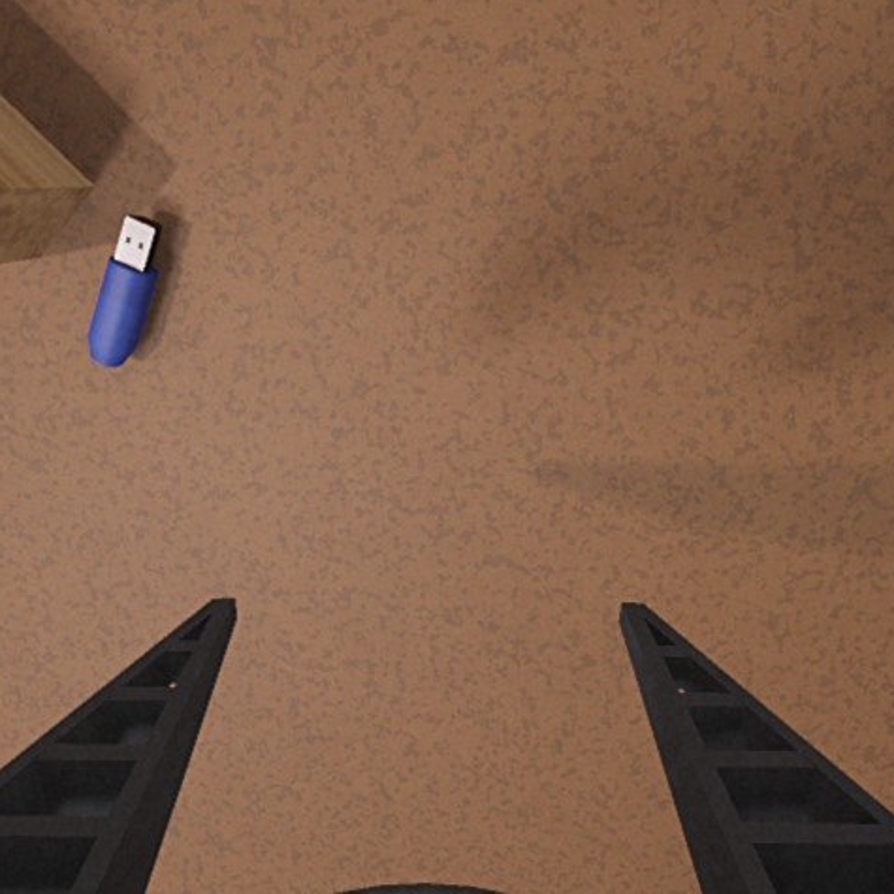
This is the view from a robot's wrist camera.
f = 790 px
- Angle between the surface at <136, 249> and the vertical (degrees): 89
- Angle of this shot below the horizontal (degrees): 70
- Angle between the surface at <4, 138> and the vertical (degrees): 0
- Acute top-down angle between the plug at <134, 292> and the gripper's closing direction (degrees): 67
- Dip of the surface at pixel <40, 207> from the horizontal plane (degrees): 90
